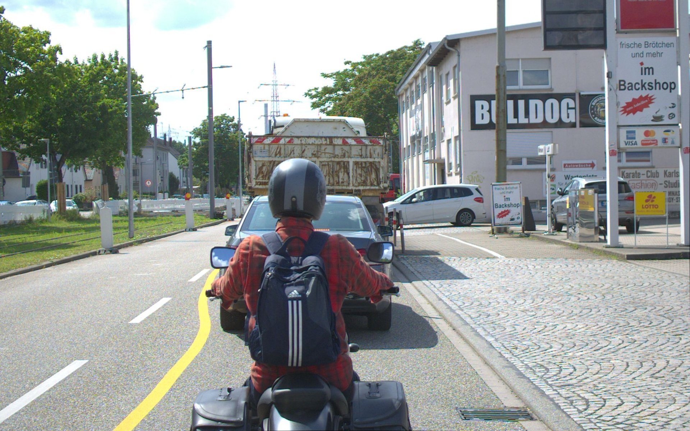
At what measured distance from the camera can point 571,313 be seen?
1452cm

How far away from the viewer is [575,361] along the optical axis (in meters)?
10.7

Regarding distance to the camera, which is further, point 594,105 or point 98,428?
point 594,105

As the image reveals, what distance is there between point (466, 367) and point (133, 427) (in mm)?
3703

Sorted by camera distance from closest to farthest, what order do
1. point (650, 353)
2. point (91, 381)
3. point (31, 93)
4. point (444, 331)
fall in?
1. point (91, 381)
2. point (650, 353)
3. point (444, 331)
4. point (31, 93)

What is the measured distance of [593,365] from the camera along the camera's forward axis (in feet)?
34.1

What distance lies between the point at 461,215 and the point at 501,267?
23.8 meters

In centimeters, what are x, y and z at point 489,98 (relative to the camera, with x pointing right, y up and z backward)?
(590, 451, -4962)

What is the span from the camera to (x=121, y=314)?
15.2 meters

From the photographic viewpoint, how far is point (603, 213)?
2828 centimetres

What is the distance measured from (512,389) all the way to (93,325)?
6061 millimetres

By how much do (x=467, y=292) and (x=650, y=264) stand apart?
5764 mm

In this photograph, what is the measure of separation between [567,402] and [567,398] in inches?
3.1

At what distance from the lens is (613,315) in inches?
553

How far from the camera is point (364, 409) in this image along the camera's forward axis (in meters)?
4.86

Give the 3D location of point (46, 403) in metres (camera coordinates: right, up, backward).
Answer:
(-2.12, -1.37, -8.82)

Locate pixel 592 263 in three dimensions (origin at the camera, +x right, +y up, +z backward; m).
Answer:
(4.56, -0.95, -22.50)

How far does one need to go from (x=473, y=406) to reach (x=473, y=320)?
17.9 ft

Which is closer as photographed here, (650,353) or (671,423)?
(671,423)

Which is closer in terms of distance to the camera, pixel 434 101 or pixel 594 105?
pixel 594 105

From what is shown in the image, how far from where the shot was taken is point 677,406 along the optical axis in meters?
8.36

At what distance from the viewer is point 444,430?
800 cm

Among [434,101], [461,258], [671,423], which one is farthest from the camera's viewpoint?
[434,101]
